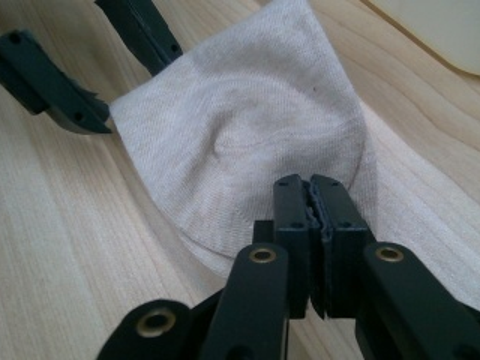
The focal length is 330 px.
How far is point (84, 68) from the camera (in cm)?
15.7
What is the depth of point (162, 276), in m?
0.114
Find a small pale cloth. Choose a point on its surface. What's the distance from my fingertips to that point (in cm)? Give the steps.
Where the fingertips would meet: at (302, 198), depth ≈ 11.2 cm
Small pale cloth: at (245, 117), depth ≈ 9.6 cm
Ahead = object depth - fingertip depth = 9.6 - 11.2 = -1.6 cm
Right of the fingertips ≈ -1.8 cm
Down from the fingertips ≈ -2.5 cm
Straight-line distance = √(ahead² + right² + down²) = √((-1.6)² + (-1.8)² + (-2.5)²) = 3.5 cm
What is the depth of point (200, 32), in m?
0.163
